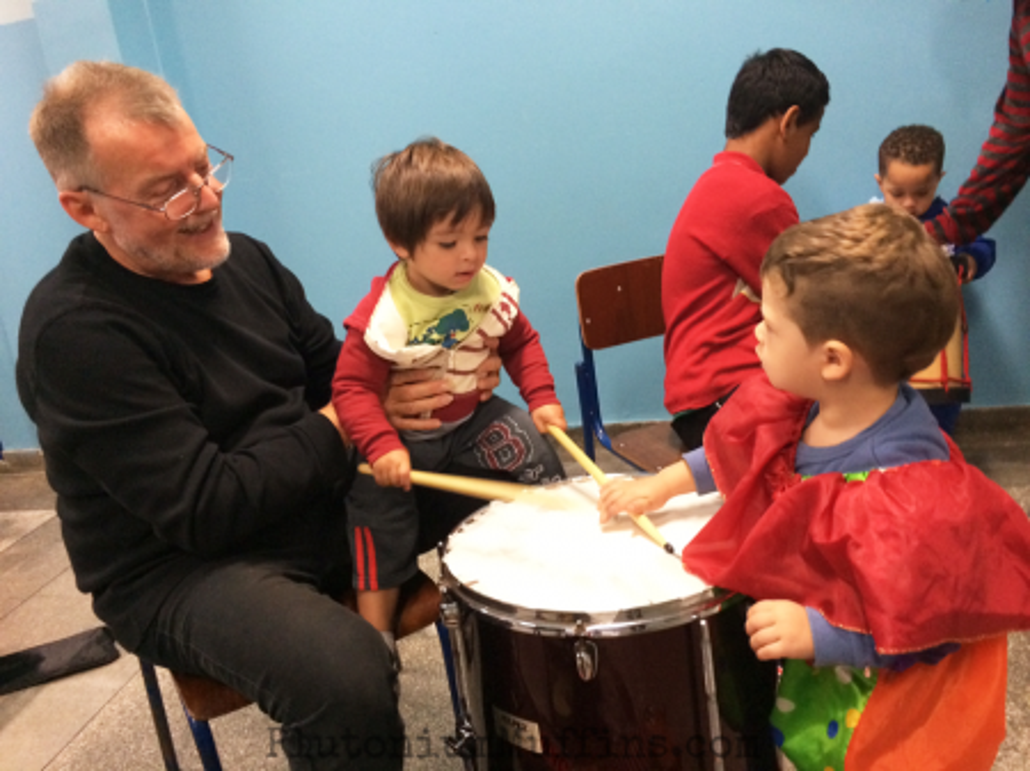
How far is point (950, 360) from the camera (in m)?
2.225
